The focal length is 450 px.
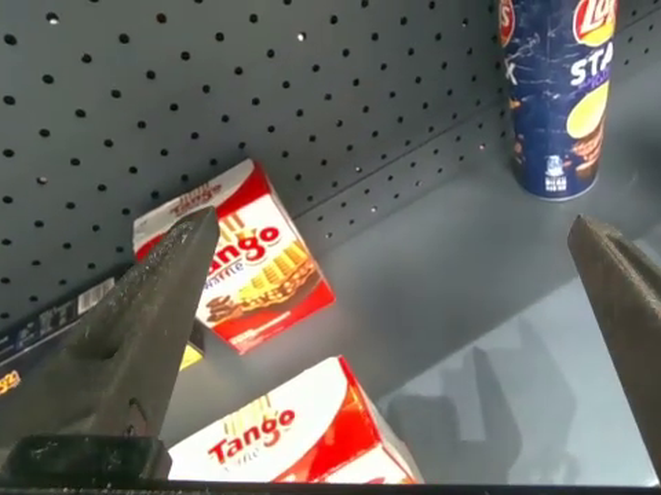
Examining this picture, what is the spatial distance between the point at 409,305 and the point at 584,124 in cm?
19.1

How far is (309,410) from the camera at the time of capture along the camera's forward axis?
0.19 meters

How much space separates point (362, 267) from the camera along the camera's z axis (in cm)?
41.1

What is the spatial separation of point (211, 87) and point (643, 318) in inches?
11.46

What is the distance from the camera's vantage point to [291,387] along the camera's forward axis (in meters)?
0.20

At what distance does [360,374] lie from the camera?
0.35 m

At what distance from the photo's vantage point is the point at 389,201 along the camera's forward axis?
0.43 metres

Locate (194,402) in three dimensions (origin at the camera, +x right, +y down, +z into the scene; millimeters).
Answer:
(-112, 128, 381)

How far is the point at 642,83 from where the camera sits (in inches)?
17.40

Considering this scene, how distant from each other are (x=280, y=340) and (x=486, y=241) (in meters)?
0.20

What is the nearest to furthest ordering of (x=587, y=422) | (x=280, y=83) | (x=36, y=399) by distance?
(x=36, y=399), (x=587, y=422), (x=280, y=83)

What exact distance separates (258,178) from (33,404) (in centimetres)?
25.1

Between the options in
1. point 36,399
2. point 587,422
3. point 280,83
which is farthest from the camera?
point 280,83

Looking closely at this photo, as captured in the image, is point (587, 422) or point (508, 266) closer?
point (587, 422)

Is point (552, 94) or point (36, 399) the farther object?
point (552, 94)

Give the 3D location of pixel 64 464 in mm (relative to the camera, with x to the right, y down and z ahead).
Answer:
(-36, 29, 62)

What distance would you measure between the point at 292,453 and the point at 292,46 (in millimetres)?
256

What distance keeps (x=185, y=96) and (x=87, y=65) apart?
0.188 ft

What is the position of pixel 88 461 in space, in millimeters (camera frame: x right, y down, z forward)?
(-33, 29, 64)

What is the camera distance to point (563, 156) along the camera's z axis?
0.34m

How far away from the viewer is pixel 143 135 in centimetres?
31.3

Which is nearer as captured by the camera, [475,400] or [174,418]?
[475,400]

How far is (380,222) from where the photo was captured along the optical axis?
439mm
